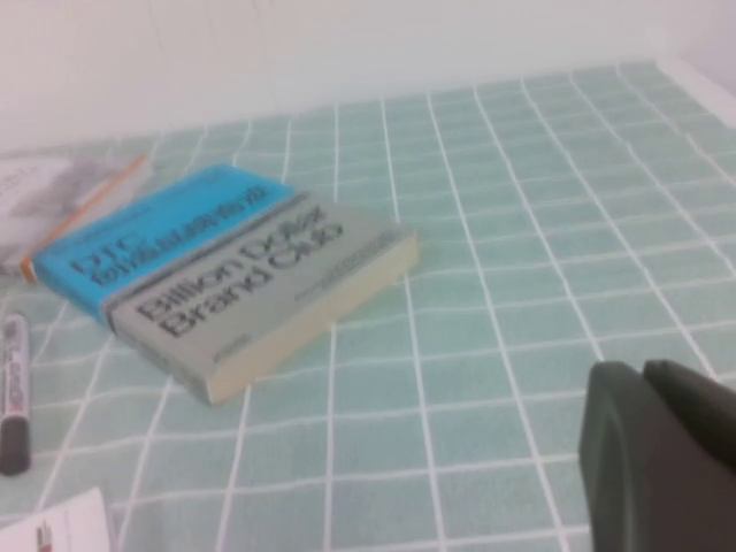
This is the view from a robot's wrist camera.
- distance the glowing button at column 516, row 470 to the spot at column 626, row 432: not in view
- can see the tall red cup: no
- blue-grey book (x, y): column 231, row 277
